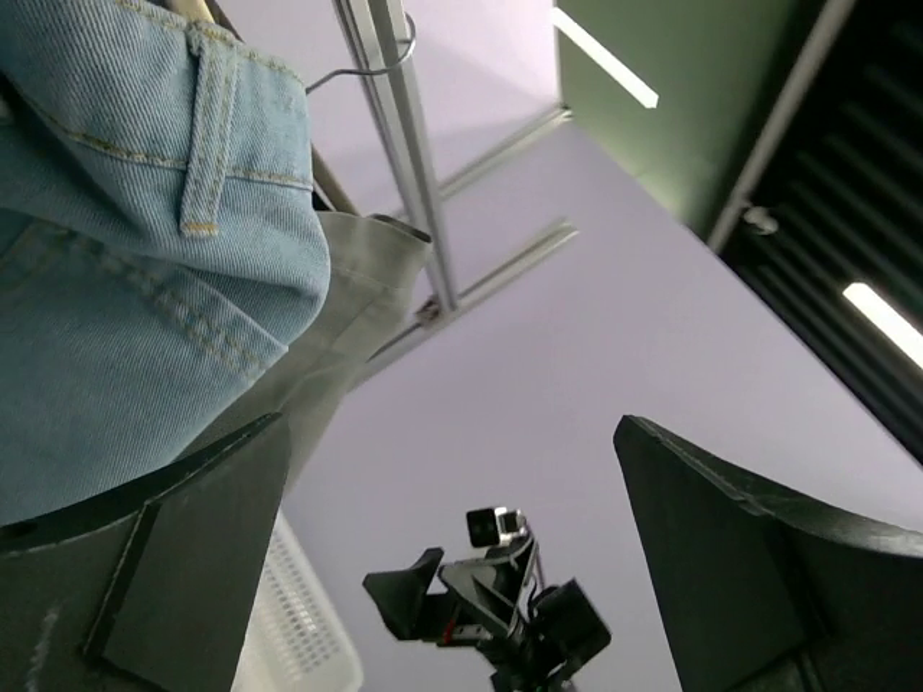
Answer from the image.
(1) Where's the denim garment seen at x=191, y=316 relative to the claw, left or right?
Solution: left
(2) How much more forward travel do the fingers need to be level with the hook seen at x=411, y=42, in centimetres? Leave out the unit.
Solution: 27.2
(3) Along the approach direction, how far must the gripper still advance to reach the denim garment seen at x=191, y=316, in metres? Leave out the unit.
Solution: 0.056
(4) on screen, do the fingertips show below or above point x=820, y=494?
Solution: above
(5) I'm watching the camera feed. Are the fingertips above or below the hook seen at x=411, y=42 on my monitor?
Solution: below
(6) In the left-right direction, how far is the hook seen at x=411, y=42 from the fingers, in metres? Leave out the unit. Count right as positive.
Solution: -0.031
